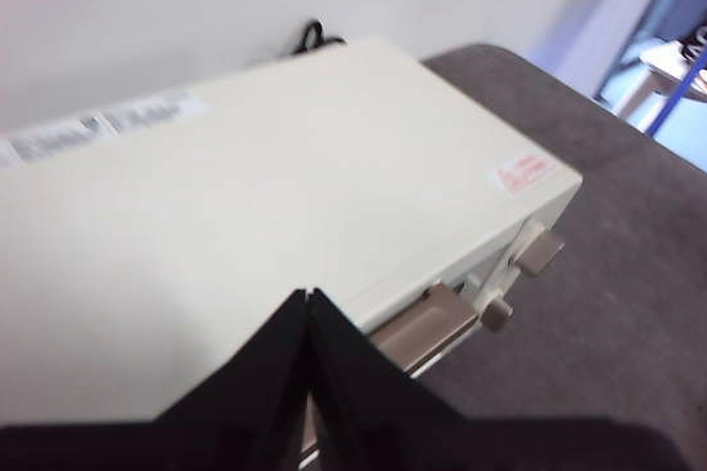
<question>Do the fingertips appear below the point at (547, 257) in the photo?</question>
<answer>Yes.</answer>
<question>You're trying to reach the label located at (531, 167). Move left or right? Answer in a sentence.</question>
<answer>In the photo, the label located at (531, 167) is found to the right of the gripper.</answer>
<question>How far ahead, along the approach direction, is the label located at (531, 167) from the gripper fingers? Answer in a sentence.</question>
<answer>Ignoring sideways offset, the label located at (531, 167) is ahead of the fingertips along the gripper's pointing direction by 0.264 meters.</answer>
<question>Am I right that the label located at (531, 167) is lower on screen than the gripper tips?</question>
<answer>No.</answer>
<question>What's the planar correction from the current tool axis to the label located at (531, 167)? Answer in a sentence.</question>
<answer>To center the label located at (531, 167) on the tool axis, the gripper moves 0.147 meters right and 0.050 meters down.</answer>
